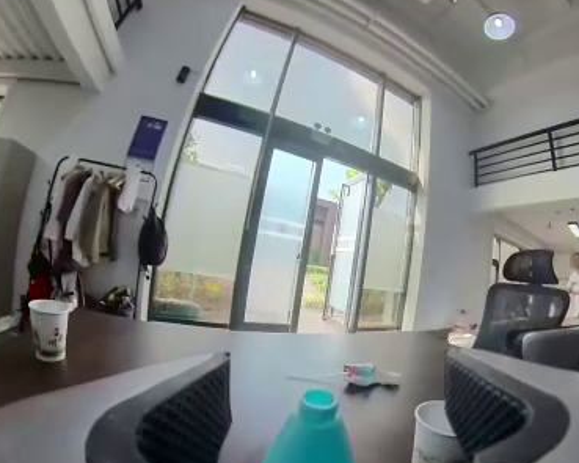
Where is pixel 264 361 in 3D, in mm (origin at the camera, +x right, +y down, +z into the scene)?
(-62, 284, 487)

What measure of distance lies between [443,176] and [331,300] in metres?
2.735

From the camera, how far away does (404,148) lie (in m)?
3.542

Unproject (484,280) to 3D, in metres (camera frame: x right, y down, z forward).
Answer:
(3.630, 0.936, 3.495)

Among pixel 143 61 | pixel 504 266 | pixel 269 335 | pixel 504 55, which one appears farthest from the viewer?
pixel 504 55

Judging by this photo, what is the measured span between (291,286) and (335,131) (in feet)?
7.226

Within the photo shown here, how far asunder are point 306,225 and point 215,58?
249.0cm

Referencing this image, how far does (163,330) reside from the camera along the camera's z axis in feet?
1.845

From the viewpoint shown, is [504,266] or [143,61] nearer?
[504,266]

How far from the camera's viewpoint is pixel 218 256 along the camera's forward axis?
2.685 m

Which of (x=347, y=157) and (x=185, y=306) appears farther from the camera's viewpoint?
(x=347, y=157)

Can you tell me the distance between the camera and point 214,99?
8.860ft

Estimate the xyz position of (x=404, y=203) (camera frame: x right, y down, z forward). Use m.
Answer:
(1.807, -0.463, 3.463)

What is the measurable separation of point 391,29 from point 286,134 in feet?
7.953

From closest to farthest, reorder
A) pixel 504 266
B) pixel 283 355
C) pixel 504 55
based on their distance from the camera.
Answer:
pixel 283 355, pixel 504 266, pixel 504 55

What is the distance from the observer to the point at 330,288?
11.422 ft

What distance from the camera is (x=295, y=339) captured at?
658 mm

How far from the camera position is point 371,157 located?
3.241 meters

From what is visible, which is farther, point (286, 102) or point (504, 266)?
point (286, 102)

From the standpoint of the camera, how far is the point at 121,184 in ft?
6.271

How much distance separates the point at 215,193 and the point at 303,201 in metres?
1.062

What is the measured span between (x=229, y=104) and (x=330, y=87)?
4.958 feet

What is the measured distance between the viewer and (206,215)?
8.773 ft
